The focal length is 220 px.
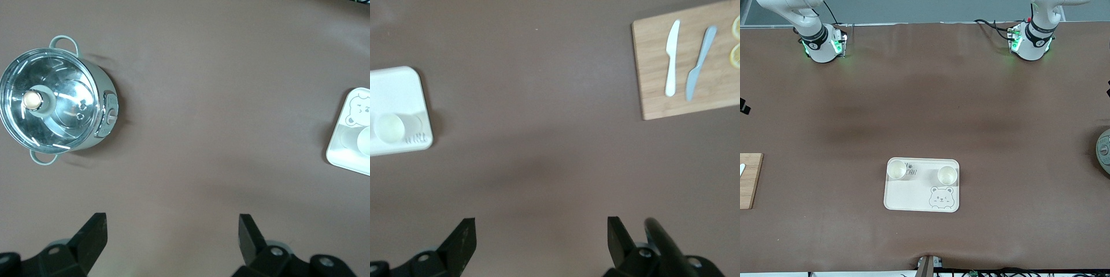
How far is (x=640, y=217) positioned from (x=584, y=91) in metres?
0.384

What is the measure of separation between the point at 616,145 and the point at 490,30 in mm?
436

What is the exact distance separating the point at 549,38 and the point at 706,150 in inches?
19.68

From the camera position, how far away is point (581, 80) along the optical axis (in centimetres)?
56.8

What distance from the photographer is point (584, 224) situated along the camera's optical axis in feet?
2.092

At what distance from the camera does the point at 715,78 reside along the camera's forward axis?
1.774ft

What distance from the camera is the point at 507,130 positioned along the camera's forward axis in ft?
1.973

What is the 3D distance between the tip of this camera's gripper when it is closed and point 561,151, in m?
0.441

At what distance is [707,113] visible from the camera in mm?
565

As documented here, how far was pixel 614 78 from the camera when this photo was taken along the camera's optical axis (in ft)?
1.846

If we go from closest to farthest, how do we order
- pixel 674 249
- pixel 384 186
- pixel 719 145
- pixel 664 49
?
pixel 674 249 → pixel 664 49 → pixel 719 145 → pixel 384 186

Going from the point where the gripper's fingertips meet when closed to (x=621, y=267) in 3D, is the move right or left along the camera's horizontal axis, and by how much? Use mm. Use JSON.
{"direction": "right", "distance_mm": 38}

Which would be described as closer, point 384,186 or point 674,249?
point 674,249

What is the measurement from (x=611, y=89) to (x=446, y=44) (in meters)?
0.435

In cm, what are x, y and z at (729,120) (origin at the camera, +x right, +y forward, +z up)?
(44.2, 56.5, 4.9)

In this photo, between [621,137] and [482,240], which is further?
[482,240]

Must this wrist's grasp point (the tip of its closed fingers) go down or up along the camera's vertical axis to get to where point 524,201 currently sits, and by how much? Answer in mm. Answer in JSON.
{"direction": "down", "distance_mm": 117}

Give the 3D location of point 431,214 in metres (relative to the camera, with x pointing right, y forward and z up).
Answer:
(-0.370, 0.659, -0.223)

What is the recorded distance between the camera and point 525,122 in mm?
595

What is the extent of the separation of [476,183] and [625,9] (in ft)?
1.961

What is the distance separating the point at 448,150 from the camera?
2.036ft

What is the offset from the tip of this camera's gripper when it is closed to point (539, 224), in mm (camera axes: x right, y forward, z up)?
(-37, 482, -188)

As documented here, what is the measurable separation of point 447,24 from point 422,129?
285 millimetres

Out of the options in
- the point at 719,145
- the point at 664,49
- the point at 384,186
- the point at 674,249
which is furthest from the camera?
the point at 384,186

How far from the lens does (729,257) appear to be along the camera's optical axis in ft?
2.074

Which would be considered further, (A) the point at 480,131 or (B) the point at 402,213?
(B) the point at 402,213

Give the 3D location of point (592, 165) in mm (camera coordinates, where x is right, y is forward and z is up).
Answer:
(97, 606, -70)
